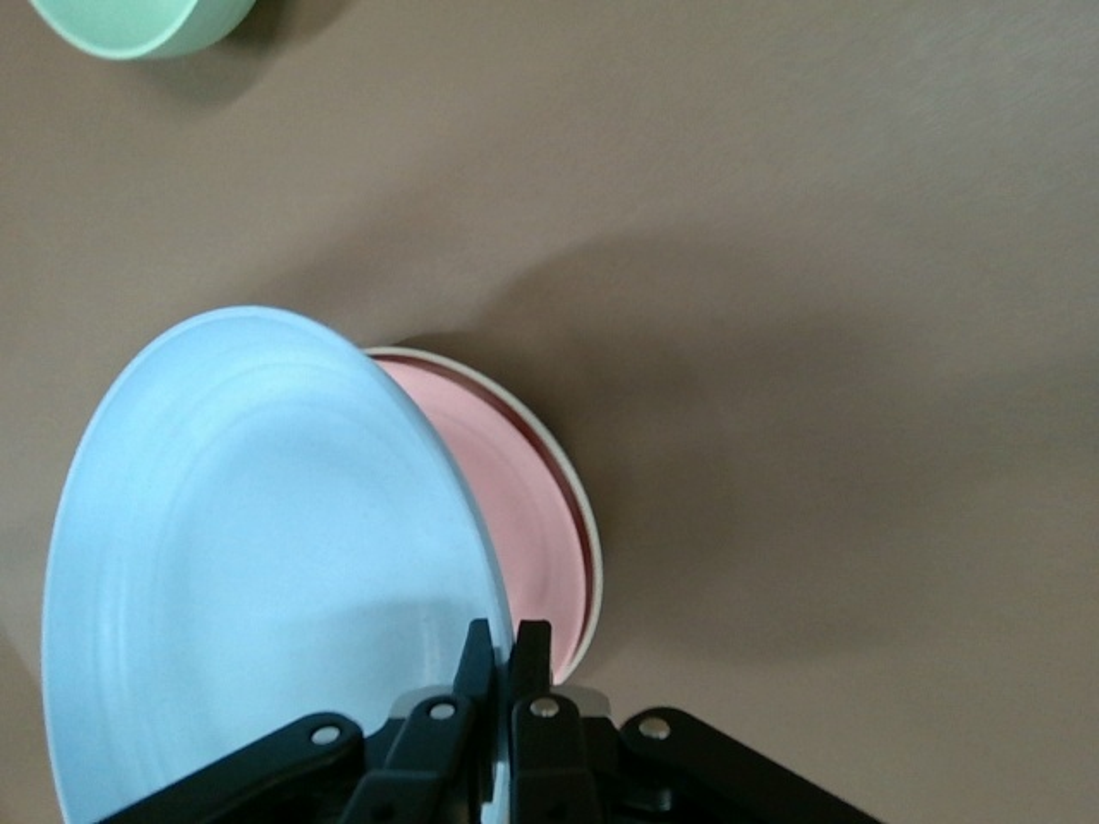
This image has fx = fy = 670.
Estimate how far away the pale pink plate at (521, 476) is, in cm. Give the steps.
True size ≈ 14.1 cm
Edge pixels: (441, 356), (592, 633)
Apparent size = √((592 − 441)² + (633 − 356)²) = 315 px
Depth = focal length × true size / apparent size = 670 × 14.1 / 315 = 30.0 cm
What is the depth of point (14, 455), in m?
0.465
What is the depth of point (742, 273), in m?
0.260
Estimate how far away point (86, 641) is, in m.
0.221
